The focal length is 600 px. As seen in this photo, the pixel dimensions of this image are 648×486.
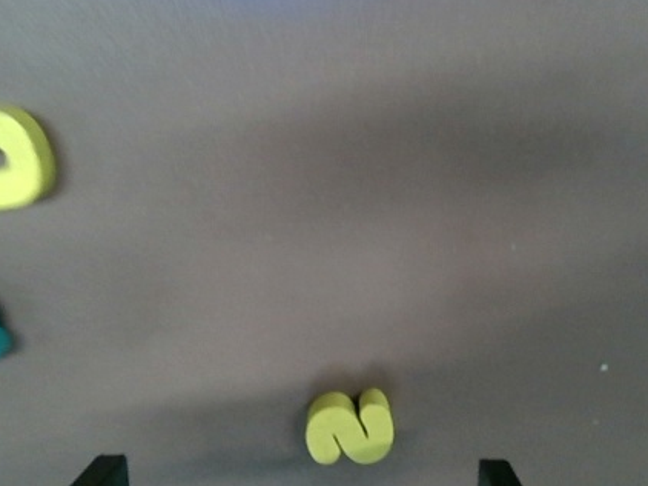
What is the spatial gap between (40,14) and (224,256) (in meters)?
0.070

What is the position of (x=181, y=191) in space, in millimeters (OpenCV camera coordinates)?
(-36, -13, 151)

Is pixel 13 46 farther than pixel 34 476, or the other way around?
pixel 34 476

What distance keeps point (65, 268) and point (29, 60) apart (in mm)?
52

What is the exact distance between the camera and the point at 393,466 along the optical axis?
0.177 metres

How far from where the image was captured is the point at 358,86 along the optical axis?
0.144m

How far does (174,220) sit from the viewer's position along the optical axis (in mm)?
154

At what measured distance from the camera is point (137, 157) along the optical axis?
14.9cm

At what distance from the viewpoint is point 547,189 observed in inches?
5.96

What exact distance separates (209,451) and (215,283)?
0.174 feet

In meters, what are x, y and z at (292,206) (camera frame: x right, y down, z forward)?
(-0.008, -0.009, 0.153)

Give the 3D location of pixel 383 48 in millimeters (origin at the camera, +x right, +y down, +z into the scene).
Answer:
(14, -46, 141)

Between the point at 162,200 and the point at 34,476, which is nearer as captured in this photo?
the point at 162,200

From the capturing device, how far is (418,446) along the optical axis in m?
0.175

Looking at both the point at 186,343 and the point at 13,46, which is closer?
the point at 13,46

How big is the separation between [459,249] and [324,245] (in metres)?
0.036

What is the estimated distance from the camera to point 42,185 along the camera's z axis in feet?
0.475

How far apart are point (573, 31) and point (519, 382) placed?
0.312ft

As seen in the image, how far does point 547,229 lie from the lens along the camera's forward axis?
0.507 ft

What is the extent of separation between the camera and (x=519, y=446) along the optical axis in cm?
17.5
